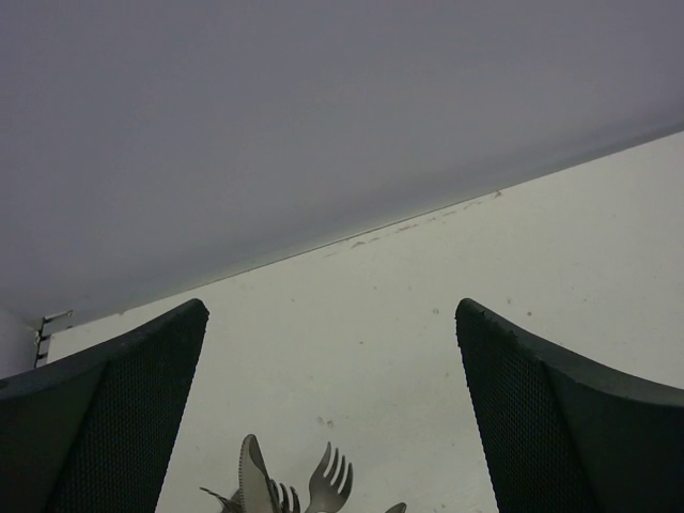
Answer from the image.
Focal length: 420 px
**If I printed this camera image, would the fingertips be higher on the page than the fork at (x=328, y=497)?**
yes

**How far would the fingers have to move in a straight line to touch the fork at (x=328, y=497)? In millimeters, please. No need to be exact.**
164 mm

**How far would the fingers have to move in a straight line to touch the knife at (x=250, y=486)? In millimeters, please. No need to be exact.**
133 mm

